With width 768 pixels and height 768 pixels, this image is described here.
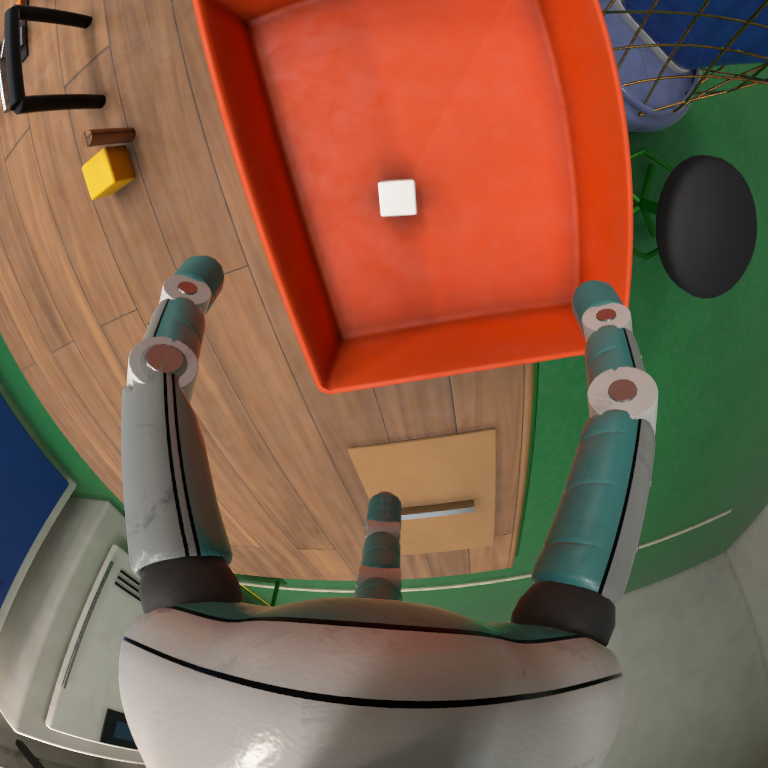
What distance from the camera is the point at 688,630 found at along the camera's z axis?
2.499 meters

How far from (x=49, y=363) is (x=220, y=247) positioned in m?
0.616

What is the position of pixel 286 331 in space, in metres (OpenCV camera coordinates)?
(-0.144, -0.077, 0.491)

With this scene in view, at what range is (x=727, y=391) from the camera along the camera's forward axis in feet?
4.559

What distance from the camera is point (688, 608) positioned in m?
2.744

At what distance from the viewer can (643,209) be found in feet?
2.700

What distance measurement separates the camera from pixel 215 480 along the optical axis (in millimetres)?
728

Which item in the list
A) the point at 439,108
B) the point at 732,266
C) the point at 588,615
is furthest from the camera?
the point at 732,266

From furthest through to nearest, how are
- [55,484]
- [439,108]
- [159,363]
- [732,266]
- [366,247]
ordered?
1. [55,484]
2. [732,266]
3. [366,247]
4. [439,108]
5. [159,363]

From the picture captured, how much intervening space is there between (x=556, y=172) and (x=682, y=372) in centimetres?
172.4

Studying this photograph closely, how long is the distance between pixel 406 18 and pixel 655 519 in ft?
11.291

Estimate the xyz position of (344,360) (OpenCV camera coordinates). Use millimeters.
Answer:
(-50, -30, 433)

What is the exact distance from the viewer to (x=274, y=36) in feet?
0.792

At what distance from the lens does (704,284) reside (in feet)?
1.944

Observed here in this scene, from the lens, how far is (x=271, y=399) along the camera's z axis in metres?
0.569

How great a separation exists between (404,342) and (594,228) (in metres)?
0.278

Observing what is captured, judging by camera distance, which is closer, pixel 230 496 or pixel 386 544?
pixel 386 544

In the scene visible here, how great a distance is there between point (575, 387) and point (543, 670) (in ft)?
5.493

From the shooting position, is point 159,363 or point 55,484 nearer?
point 159,363

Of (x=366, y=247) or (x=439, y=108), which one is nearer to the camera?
(x=439, y=108)

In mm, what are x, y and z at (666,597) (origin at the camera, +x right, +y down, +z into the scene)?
(4009, 3030, 3050)

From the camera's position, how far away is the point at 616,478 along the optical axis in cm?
5.2

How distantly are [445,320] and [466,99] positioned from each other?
0.288 m
